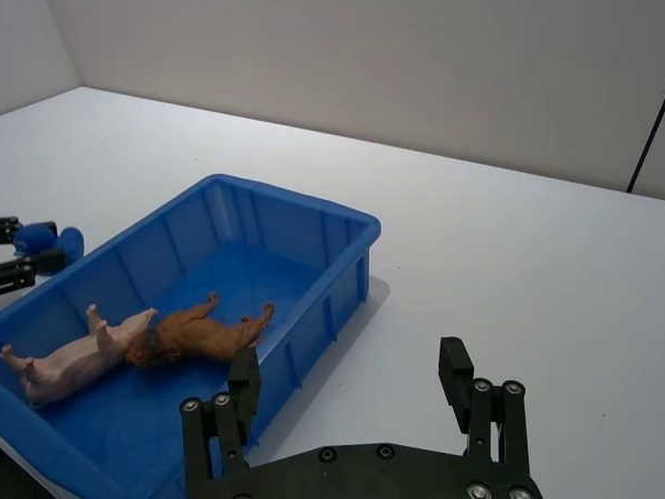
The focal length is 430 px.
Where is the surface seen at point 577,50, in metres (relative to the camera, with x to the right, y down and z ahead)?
(0.236, -0.193, 0.409)

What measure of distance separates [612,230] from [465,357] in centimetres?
33.5

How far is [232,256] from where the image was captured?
41.2 centimetres

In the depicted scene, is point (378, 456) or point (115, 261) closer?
point (378, 456)

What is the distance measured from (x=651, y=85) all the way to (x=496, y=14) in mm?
160

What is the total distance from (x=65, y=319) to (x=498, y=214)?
15.46 inches

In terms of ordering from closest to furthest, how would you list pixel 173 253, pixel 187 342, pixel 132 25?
pixel 187 342 < pixel 173 253 < pixel 132 25

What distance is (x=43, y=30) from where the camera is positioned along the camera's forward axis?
76.2cm

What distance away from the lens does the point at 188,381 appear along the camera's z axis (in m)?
0.310

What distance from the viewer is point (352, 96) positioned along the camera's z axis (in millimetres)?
563

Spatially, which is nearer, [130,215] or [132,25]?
[130,215]

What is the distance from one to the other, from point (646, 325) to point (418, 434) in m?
0.199

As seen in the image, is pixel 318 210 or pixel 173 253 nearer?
pixel 318 210

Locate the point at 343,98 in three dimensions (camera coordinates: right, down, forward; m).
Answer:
(0.015, -0.201, 0.572)

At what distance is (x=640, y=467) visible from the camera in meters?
0.249

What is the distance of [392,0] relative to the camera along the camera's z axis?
470 millimetres

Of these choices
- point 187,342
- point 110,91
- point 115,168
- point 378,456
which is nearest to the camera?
point 378,456

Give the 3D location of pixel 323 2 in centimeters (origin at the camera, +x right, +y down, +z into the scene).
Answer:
(-1.0, -29.4, 50.9)

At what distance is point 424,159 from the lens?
0.535 meters

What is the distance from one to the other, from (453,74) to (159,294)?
386 mm

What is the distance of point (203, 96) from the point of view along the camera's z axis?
0.696 meters

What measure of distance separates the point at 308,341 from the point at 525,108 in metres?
0.357

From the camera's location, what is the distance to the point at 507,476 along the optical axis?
0.349ft
